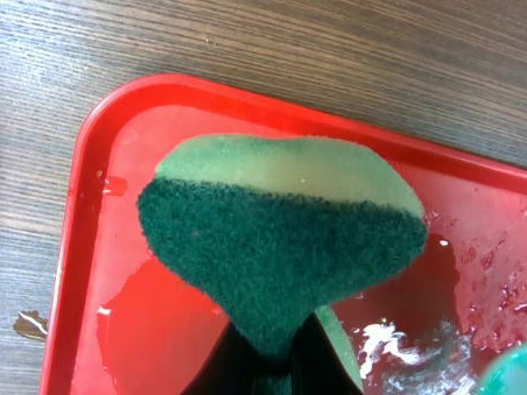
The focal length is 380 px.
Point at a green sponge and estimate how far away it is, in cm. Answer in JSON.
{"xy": [281, 219], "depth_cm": 6.7}
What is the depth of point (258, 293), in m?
0.070
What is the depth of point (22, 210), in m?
0.201
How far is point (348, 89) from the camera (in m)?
0.208
